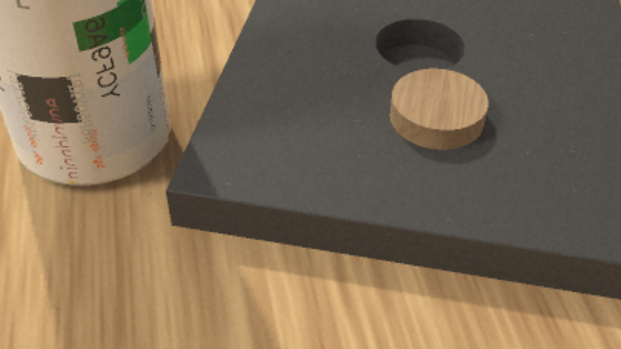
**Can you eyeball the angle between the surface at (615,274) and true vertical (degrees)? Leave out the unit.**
0

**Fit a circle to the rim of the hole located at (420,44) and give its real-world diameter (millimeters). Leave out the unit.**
34

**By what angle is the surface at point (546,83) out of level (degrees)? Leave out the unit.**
0

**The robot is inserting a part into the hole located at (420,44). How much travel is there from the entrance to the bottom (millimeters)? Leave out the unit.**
12

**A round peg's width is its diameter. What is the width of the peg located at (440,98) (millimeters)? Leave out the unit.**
32

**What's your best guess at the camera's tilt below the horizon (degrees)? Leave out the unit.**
44

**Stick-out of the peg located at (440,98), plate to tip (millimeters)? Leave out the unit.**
9

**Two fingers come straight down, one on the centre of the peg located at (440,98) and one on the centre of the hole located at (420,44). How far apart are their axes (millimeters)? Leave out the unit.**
43

